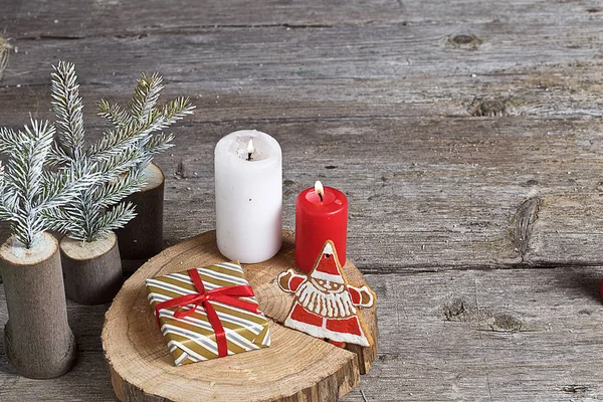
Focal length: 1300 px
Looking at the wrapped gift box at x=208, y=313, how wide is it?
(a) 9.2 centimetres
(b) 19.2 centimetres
(a)
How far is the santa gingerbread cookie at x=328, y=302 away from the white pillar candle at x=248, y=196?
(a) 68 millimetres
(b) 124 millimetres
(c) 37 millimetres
(b)
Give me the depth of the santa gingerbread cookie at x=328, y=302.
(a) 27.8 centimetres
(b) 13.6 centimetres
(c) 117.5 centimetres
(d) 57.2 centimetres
(c)
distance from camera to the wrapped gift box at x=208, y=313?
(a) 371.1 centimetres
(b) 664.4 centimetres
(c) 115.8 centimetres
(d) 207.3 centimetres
(c)
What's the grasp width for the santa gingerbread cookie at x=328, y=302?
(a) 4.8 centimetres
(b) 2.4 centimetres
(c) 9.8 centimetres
(c)
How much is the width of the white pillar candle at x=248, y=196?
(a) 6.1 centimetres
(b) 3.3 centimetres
(a)
